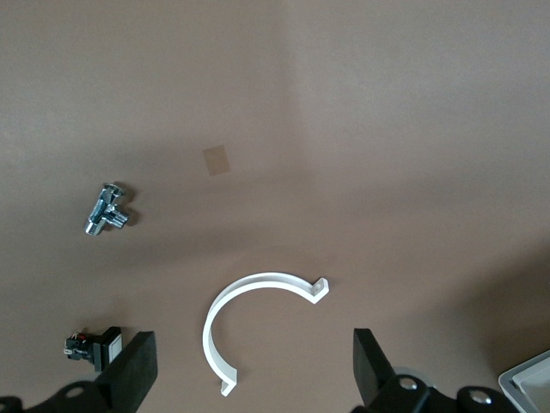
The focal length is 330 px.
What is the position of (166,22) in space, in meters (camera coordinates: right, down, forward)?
(-0.108, -0.182, 0.321)

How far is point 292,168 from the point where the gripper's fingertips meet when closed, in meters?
0.233

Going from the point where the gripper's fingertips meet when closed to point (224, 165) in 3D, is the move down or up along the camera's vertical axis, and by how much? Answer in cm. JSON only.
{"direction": "up", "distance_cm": 11.1}

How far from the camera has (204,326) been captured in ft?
1.289

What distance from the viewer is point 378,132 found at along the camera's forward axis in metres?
0.365

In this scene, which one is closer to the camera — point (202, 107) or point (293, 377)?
point (202, 107)

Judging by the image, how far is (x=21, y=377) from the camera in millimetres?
415

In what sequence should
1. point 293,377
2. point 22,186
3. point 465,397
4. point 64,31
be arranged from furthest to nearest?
point 293,377
point 22,186
point 64,31
point 465,397

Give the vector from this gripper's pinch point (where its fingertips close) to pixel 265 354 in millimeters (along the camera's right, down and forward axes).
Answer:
(-5, 126, 269)

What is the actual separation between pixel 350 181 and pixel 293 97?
0.364ft

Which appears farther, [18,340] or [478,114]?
[18,340]

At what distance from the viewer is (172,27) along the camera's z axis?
0.322 meters

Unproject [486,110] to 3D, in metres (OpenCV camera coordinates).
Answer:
(0.232, -0.111, 0.366)

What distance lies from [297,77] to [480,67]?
7.78 inches

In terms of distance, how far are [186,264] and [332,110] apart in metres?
0.240

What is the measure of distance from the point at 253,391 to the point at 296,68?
0.409m

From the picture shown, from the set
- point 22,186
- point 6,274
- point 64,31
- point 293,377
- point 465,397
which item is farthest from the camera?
point 293,377

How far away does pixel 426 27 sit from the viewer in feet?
1.112

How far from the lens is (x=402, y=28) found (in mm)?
337

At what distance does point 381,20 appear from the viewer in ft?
1.096

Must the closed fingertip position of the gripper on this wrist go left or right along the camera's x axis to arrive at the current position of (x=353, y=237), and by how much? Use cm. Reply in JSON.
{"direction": "right", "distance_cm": 10.1}

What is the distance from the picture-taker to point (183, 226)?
1.240ft

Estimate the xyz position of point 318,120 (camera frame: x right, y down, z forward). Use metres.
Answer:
(0.044, -0.096, 0.357)

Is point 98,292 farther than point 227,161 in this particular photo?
Yes

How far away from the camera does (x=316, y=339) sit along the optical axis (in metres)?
0.432

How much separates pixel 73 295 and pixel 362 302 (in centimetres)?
35.1

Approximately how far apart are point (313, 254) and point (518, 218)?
10.11 inches
